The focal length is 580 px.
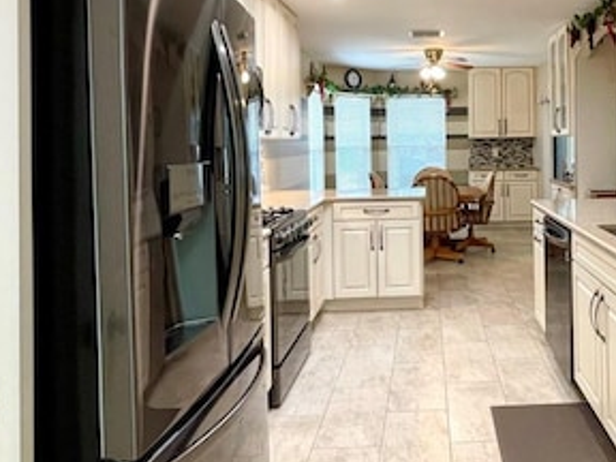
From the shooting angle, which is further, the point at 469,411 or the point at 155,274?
the point at 469,411

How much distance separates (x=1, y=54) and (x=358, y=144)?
7.48 metres

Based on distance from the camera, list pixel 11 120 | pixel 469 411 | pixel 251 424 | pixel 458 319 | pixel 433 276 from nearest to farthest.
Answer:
pixel 11 120, pixel 251 424, pixel 469 411, pixel 458 319, pixel 433 276

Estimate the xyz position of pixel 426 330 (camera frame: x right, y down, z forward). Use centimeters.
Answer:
(87, 69, 414)

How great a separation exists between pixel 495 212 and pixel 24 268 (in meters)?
7.64

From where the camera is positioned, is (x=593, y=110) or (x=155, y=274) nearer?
(x=155, y=274)

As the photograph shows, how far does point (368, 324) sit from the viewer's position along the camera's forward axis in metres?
4.42

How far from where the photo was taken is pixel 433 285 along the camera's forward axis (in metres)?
5.36

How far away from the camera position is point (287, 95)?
4734 millimetres

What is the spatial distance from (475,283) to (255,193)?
385 centimetres

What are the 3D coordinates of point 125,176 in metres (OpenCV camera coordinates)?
(-0.33, -0.12, 1.24)

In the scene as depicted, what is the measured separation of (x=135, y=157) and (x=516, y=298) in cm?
412

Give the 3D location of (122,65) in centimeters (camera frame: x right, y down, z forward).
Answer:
(-34, -33, 121)

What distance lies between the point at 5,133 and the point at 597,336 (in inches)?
86.7

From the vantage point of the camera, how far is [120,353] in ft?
4.25

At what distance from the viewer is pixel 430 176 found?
5.87 meters

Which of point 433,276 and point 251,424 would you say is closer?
point 251,424

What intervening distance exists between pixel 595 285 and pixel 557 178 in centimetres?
366

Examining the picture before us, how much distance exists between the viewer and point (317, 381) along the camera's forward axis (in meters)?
3.46

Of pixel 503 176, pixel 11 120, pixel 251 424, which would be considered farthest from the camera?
pixel 503 176

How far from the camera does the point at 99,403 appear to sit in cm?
132

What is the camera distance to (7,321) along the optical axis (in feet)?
4.07

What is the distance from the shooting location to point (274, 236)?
3.06 m
